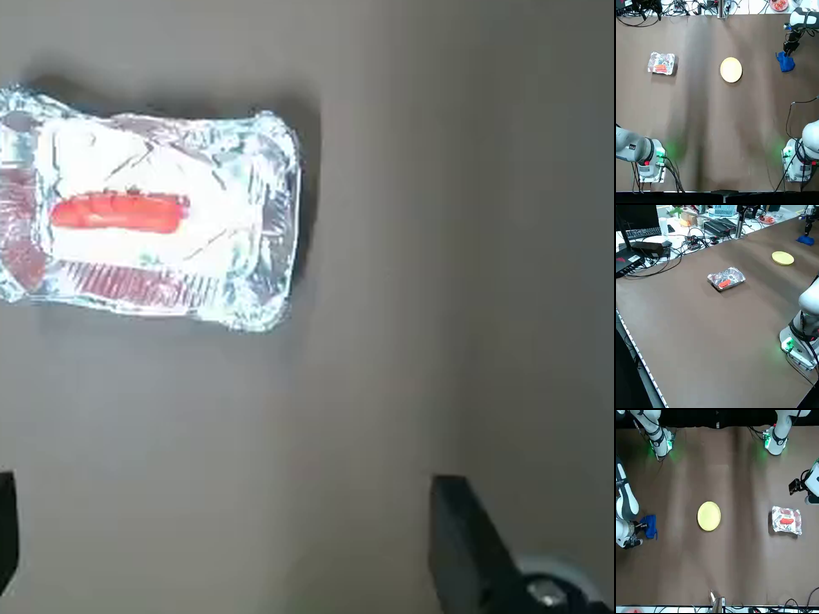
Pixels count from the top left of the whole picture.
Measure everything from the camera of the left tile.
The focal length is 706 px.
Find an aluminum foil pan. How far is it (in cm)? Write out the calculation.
Location: (143, 213)
Edge pixels: (126, 314), (146, 116)
Size in pixels = √((146 − 126)² + (314 − 116)²) = 199 px
Physical size ≈ 14.4 cm
Depth = focal length × physical size ÷ size in pixels = 706 × 14.4 ÷ 199 = 51.1 cm
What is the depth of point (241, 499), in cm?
59.6
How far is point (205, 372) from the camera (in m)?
0.572
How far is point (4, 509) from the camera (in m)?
0.135
